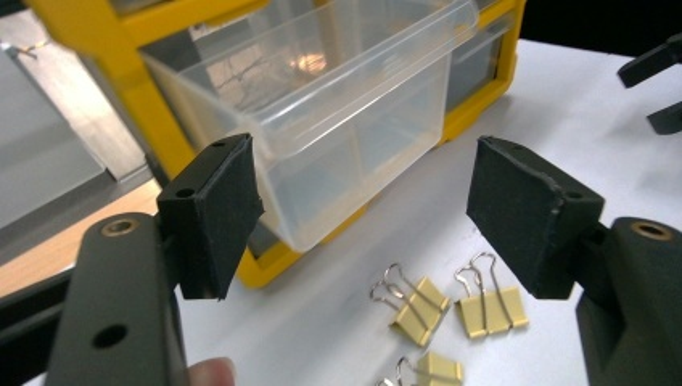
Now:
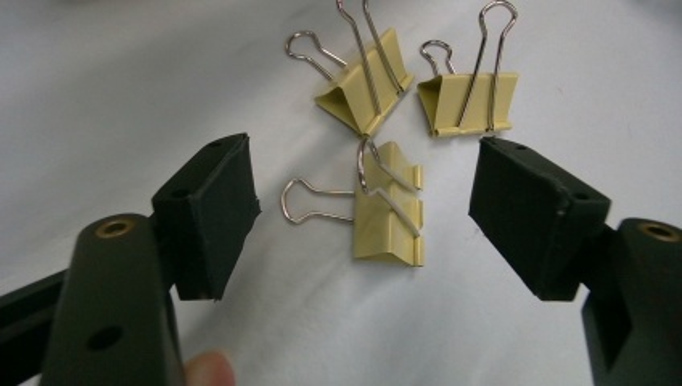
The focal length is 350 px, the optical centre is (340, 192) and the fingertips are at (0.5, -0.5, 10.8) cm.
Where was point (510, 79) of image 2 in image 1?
[512, 290]
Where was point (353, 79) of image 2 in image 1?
[404, 315]
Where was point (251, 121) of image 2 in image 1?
[350, 342]
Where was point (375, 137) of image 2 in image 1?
[428, 345]
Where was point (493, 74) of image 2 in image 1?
[496, 291]
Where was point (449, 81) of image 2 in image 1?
[466, 303]
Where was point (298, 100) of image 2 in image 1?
[380, 327]
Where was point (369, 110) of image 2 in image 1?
[420, 328]
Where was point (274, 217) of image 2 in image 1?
out of view
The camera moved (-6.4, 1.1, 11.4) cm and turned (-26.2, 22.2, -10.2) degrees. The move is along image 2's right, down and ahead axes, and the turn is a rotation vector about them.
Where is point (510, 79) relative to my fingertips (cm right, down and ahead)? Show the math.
Match in image 1: (512, 290)
Lens distortion: small
Corrected for the turn = (512, 290) rotated by (26.2, -22.2, 10.2) degrees = (357, 138)
Disparity in x = 357 - 510 = -153 px
Pixels from centre = 357 - 340 = 17 px
Depth = (focal length × move right - pixels from centre × move ahead) / disparity = (350 × (-6.4) - 17 × 11.4) / (-153) = (-2240 - 193.8) / (-153) = -2433.8 / (-153) = 15.9 cm
Right of the camera = (x - centre x) × depth / focal length = (510 - 340) × 15.9 / 350 = 7.7 cm
Down from the camera = (y - centre y) × depth / focal length = (79 - 192) × 15.9 / 350 = -5.1 cm
Offset = (right, down, depth) - fingertips = (7.7, -5.1, 15.9) - (0.5, -0.5, 10.8) = (7.2, -4.6, 5.1) cm
Is that point where the fingertips would close? no
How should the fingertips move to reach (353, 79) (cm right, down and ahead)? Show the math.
Match in image 1: (404, 315)
Lens distortion: small
Corrected for the turn = (404, 315) rotated by (26.2, -22.2, 10.2) degrees = (257, 146)
Disparity in x = 257 - 353 = -96 px
Pixels from centre = 257 - 340 = -83 px
Depth = (focal length × move right - pixels from centre × move ahead) / disparity = (350 × (-6.4) - (-83) × 11.4) / (-96) = (-2240 - (-946.2)) / (-96) = -1293.8 / (-96) = 13.5 cm
Right of the camera = (x - centre x) × depth / focal length = (353 - 340) × 13.5 / 350 = 0.5 cm
Down from the camera = (y - centre y) × depth / focal length = (79 - 192) × 13.5 / 350 = -4.4 cm
Offset = (right, down, depth) - fingertips = (0.5, -4.4, 13.5) - (0.5, -0.5, 10.8) = (0.0, -3.9, 2.7) cm
Is that point where the fingertips would close? no
